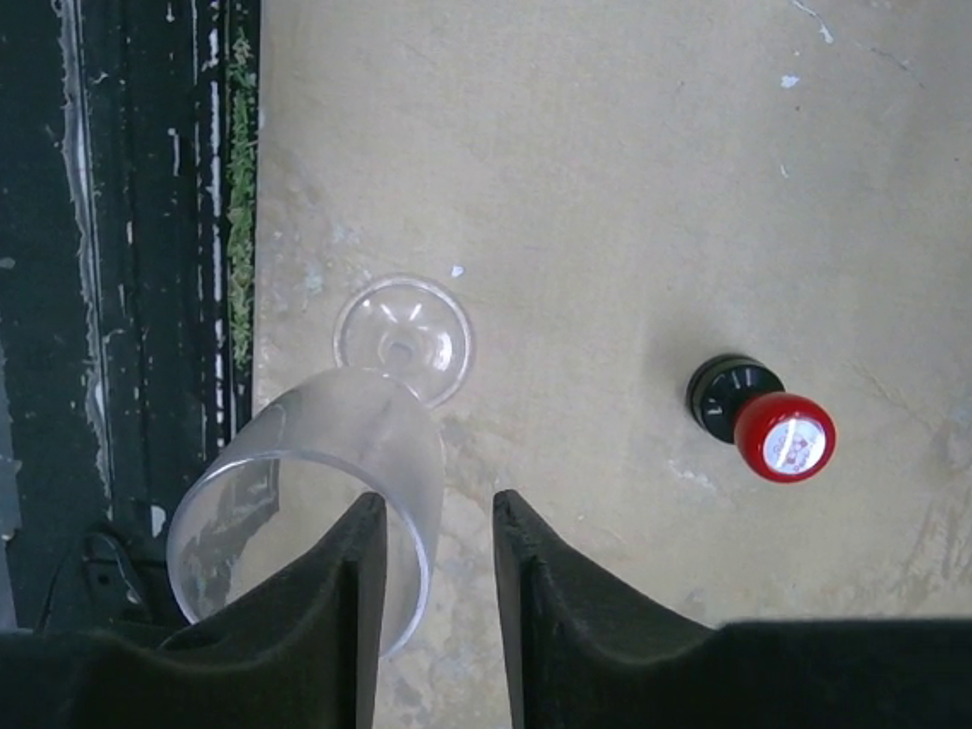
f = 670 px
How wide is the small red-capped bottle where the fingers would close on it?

32 millimetres.

